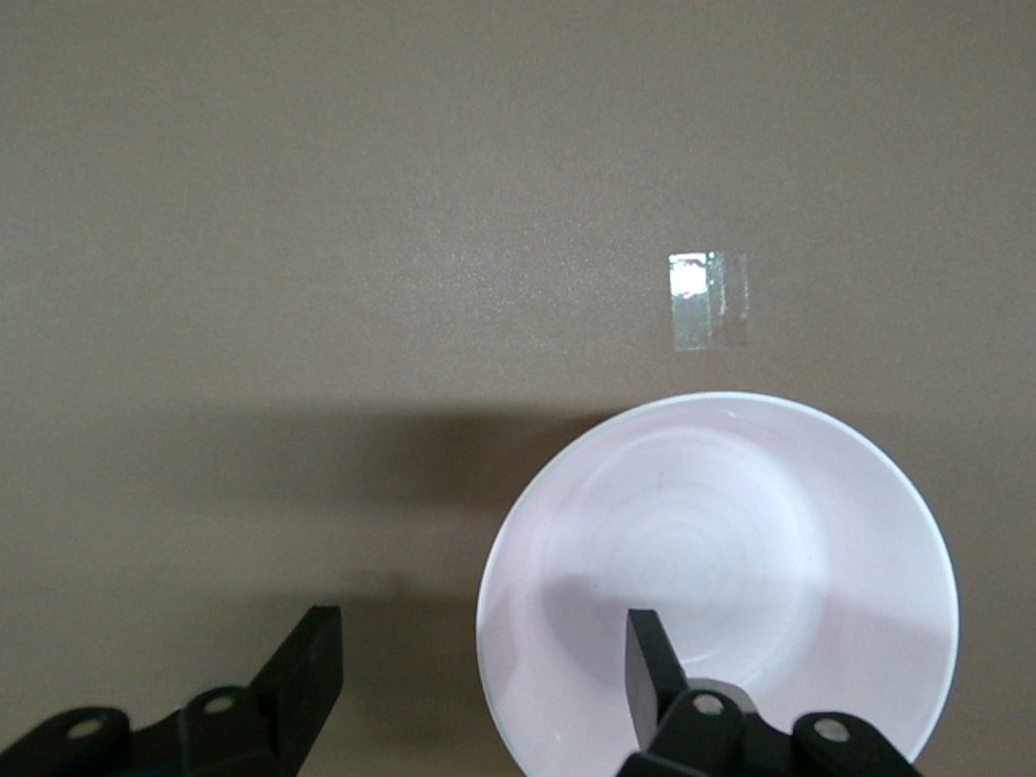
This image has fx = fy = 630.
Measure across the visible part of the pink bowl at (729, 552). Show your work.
Actual span ≈ 12.1 cm
Edge pixels: (480, 594), (952, 568)
Apparent span = sqrt((952 - 480)^2 + (594 - 568)^2) = 473 px
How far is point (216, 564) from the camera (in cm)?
19.5
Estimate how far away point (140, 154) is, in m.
0.183
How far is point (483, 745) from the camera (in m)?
0.201
